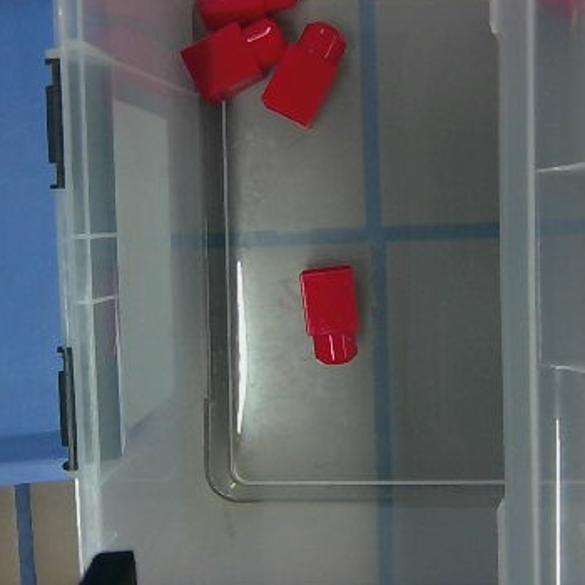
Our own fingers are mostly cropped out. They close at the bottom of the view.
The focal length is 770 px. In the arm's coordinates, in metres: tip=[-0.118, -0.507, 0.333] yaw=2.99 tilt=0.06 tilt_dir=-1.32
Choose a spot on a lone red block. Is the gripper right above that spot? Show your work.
Lone red block: at (331, 311)
Going straight down, the gripper lands at: (346, 353)
Gap right in the image: about -0.008 m
Gap up in the image: about 0.025 m
Image right, in the arm's axes = (cos(yaw), sin(yaw)) = (cos(2.99), sin(2.99)) = (-0.989, 0.151)
Image up, in the arm's axes = (-sin(yaw), cos(yaw)) = (-0.151, -0.989)
Move = gap right * image right + gap up * image up = -0.008 * (-0.989, 0.151) + 0.025 * (-0.151, -0.989) = (0.004, -0.026) m
Goal = tip + move = (-0.118, -0.507) + (0.004, -0.026) = (-0.114, -0.533) m
Length of the move = sqrt(0.004^2 + (-0.026)^2) = 0.026 m
Lined up (within 0.02 m)? 0.026 >= 0.02, so no
